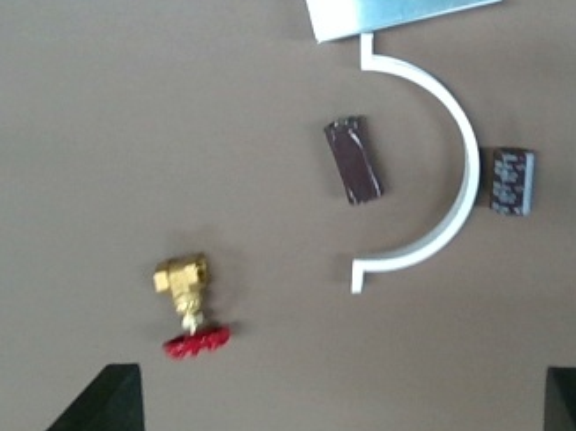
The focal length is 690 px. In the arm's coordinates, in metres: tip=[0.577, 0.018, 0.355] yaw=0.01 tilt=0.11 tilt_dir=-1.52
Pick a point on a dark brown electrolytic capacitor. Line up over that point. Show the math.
Dark brown electrolytic capacitor: at (347, 138)
Where the gripper would land: (370, 135)
Error right in the image ≈ -0.016 m
Error up in the image ≈ 0.003 m
Image right, in the arm's axes = (cos(yaw), sin(yaw)) = (cos(0.01), sin(0.01)) = (1.000, 0.010)
Image up, in the arm's axes = (-sin(yaw), cos(yaw)) = (-0.010, 1.000)
Move = error right × image right + error up × image up = -0.016 × (1.000, 0.010) + 0.003 × (-0.010, 1.000) = (-0.016, 0.003) m
Goal = tip + move = (0.577, 0.018) + (-0.016, 0.003) = (0.561, 0.021) m
Distance to move = √((-0.016)² + 0.003²) = 0.016 m
Lined up before moving (within 0.02 m)? 0.016 < 0.02, so yes
